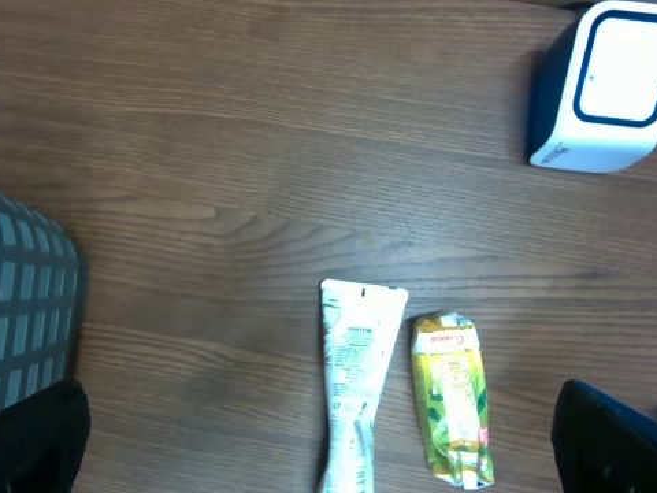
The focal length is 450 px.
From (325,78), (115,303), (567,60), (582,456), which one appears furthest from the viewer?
(325,78)

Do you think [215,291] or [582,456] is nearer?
[582,456]

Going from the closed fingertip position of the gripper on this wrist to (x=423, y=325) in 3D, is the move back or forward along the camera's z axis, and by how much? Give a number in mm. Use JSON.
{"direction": "forward", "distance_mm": 291}

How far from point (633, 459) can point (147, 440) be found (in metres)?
0.413

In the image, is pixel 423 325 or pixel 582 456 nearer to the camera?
pixel 582 456

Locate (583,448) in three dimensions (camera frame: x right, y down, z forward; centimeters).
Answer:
(4.5, 3.6, 8.0)

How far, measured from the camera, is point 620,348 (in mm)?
417

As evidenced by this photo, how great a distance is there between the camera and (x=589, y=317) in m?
0.419

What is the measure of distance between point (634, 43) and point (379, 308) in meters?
0.295

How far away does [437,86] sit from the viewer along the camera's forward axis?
43.6 centimetres

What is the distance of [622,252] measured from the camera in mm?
426

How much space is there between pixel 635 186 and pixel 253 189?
366 mm

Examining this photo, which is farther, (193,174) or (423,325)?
(193,174)

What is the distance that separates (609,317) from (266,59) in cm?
40.8

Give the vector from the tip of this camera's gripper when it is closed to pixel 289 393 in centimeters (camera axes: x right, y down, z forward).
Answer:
(-3.2, 10.0, 30.7)

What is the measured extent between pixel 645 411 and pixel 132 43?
0.599 metres

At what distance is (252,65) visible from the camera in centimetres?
43.1

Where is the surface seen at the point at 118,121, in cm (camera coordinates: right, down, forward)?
(-20.3, -12.1, 42.1)

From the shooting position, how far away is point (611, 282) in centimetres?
42.3

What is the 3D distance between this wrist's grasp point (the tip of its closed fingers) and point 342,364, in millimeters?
288

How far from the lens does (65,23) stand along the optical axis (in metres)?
0.429

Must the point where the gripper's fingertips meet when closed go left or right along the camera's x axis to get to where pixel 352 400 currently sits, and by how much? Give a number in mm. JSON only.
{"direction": "right", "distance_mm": 23}

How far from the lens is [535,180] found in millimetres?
430

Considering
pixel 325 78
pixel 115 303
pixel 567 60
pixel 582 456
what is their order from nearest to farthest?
pixel 582 456, pixel 567 60, pixel 115 303, pixel 325 78

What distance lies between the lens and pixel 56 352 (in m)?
0.348

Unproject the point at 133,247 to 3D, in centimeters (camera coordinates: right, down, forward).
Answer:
(-18.3, 0.1, 41.0)

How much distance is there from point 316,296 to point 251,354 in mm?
80
